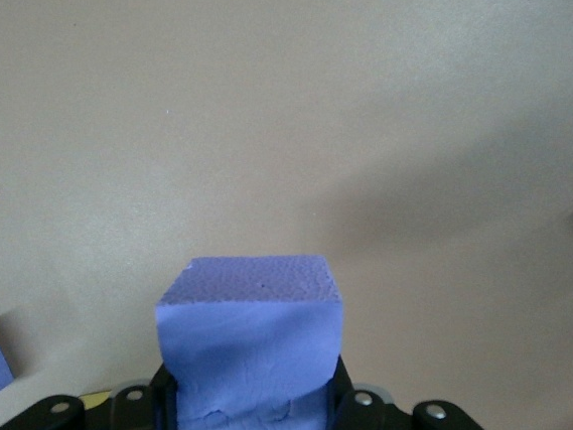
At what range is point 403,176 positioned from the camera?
31.0 centimetres

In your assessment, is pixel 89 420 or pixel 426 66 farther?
pixel 426 66

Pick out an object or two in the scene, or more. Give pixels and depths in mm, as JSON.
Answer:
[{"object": "purple block", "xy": [250, 333], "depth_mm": 125}]

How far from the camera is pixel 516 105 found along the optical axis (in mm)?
299

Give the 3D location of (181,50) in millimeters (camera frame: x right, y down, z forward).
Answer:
(-82, -128, 305)

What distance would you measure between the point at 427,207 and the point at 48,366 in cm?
36.3

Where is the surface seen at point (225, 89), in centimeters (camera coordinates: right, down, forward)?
(-4.8, -9.8, 30.8)

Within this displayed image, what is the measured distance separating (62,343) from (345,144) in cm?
30.5

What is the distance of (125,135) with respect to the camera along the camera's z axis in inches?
12.45

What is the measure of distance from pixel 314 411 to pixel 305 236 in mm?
197

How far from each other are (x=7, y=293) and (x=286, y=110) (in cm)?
29.4

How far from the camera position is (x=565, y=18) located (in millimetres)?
290

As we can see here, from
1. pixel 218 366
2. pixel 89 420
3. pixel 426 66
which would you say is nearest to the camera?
pixel 89 420

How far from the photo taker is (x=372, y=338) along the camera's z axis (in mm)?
330

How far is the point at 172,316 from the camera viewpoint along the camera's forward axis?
123mm

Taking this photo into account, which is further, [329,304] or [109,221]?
[109,221]

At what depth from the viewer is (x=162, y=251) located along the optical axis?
0.328 meters

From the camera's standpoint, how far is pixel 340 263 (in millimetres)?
322
